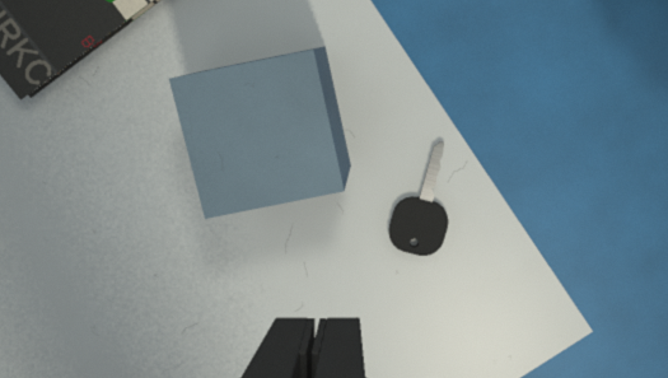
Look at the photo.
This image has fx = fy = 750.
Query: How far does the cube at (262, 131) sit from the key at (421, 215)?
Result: about 3.5 in
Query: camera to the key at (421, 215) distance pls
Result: about 12.8 in
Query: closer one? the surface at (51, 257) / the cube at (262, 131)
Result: the cube at (262, 131)
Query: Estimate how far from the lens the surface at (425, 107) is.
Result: about 12.5 in
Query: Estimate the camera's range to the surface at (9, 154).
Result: about 13.2 in
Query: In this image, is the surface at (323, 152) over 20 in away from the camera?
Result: no
